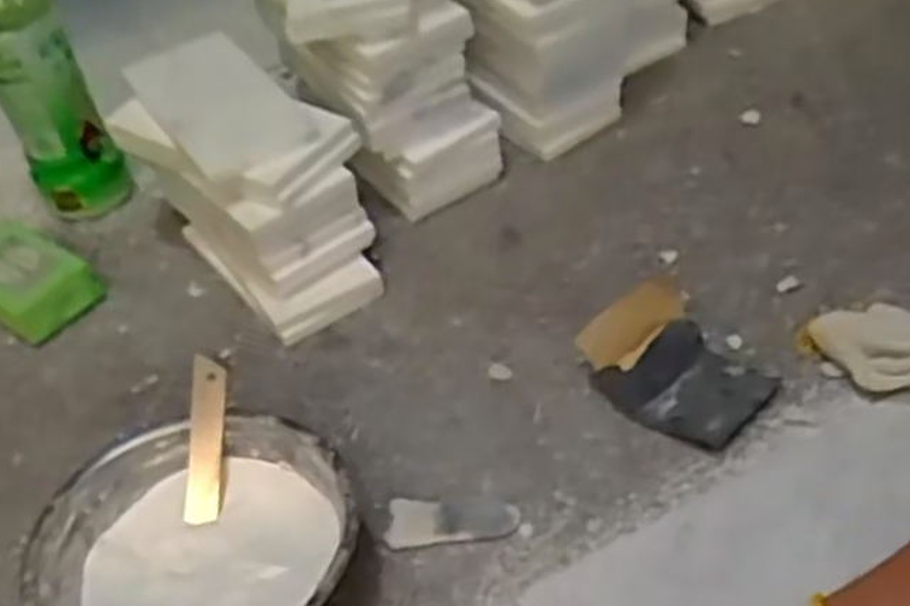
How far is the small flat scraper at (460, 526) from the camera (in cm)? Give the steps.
Edges: (388, 523), (519, 522)
Physical span ≈ 7.0 cm
Apparent span = √((519 - 388)² + (523 - 522)²) = 131 px
Focal length ≈ 1110 px
Distance = focal length × physical span / apparent span = 1110 × 7.0 / 131 = 59.3 cm
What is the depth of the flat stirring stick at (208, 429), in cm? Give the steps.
Edges: (213, 359), (201, 524)
Physical span ≈ 8.9 cm
Apparent span = √((213 - 201)² + (524 - 359)²) = 165 px
Distance = focal length × physical span / apparent span = 1110 × 8.9 / 165 = 59.9 cm
